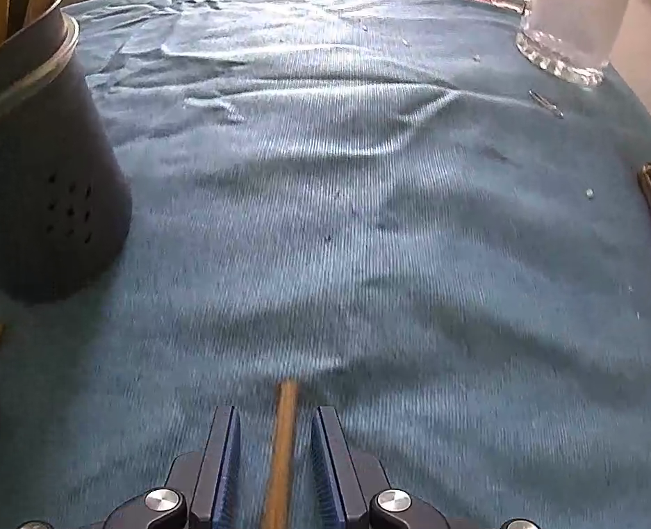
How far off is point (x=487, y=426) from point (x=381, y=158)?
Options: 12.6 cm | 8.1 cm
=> 12.6 cm
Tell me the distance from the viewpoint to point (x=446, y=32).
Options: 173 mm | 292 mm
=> 292 mm
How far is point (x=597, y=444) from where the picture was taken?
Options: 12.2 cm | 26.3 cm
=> 12.2 cm
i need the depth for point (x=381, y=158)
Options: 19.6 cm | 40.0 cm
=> 19.6 cm
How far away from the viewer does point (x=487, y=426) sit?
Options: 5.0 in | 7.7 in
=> 5.0 in
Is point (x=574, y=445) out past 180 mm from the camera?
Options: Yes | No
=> No
